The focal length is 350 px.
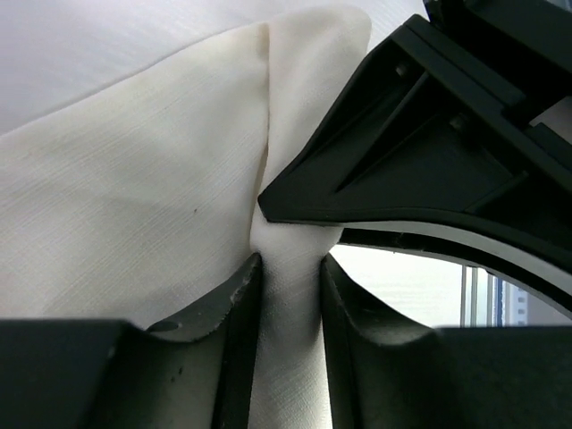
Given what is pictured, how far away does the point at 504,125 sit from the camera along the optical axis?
80mm

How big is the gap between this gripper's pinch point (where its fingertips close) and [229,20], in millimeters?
107

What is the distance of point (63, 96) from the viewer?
111 millimetres

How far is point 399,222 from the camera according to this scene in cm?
10.2

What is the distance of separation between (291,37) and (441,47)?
0.087 metres

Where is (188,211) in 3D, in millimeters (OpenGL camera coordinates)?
(-40, 2, -135)

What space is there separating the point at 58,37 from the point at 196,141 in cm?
5.4

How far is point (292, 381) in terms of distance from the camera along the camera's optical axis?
0.455ft

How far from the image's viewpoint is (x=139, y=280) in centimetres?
12.2

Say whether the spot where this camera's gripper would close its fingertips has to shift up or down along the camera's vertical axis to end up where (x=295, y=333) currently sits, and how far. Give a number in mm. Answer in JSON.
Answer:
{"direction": "down", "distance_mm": 27}

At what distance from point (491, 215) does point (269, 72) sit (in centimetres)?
11.8

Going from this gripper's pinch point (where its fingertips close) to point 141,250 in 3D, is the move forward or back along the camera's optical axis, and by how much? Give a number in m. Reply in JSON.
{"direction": "back", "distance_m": 0.026}

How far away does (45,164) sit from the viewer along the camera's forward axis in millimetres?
106

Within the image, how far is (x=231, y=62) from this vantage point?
15.0 cm

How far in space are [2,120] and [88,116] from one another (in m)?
0.023

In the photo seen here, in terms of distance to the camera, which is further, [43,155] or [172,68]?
[172,68]

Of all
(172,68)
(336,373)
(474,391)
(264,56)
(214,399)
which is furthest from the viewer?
(264,56)

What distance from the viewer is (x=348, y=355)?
0.243 feet

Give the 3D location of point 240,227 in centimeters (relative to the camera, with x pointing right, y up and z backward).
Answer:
(-2.1, -0.5, -14.9)

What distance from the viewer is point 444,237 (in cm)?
10.2

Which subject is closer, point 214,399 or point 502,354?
point 502,354

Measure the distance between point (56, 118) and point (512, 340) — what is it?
0.129 metres

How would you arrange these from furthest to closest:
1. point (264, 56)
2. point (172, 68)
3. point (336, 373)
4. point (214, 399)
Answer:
point (264, 56), point (172, 68), point (336, 373), point (214, 399)

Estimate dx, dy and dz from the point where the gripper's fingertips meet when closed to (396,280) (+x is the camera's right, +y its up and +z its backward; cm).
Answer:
(6.7, -2.1, -6.8)

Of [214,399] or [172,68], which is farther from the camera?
[172,68]

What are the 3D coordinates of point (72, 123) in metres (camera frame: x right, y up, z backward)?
(-0.070, 0.030, -0.112)

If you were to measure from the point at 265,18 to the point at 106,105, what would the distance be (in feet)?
0.288
